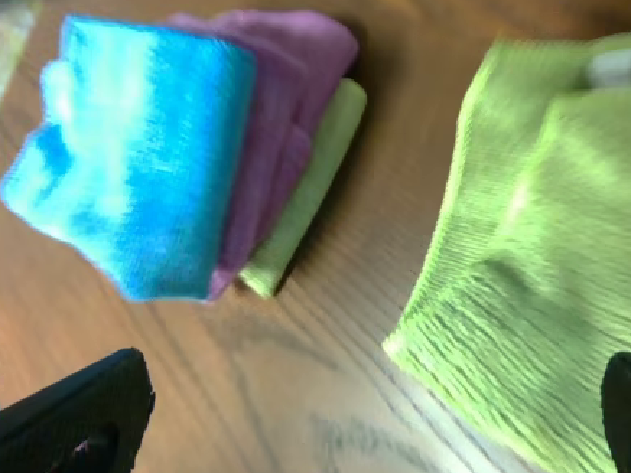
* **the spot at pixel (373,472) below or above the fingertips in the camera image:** below
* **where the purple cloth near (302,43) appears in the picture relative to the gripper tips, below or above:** above
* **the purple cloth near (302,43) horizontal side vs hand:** left
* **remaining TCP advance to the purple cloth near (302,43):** 202 mm
